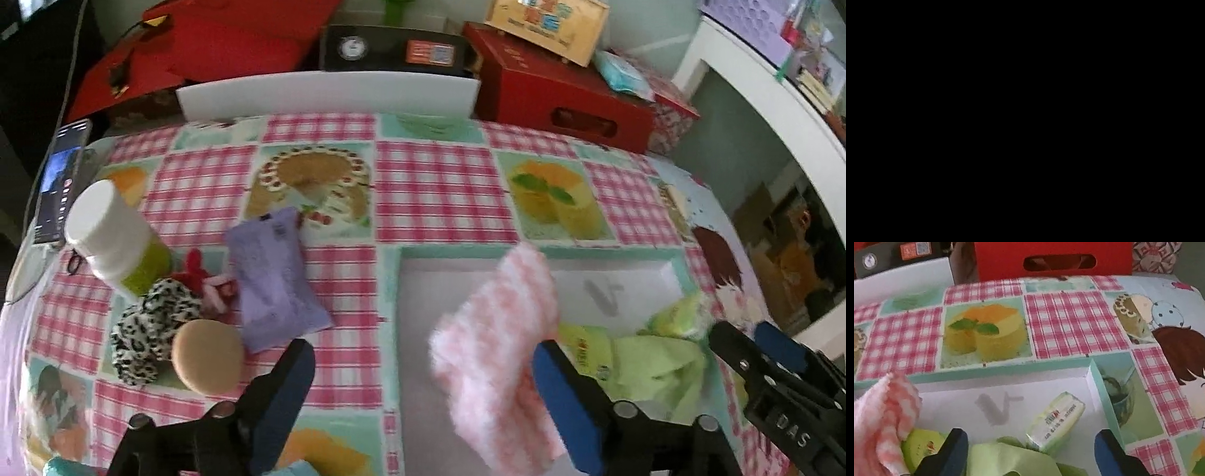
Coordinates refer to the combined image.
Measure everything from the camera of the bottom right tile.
Tell me the width of the small green-and-white tissue packet located at 1056,419 in the real world. Measure in centimeters. Digits only. 2.4
Determine the distance from the small green-and-white tissue packet located at 1056,419 to the crumpled light-green cloth located at 1024,469. Measure in centimeters. Digits only. 4.2
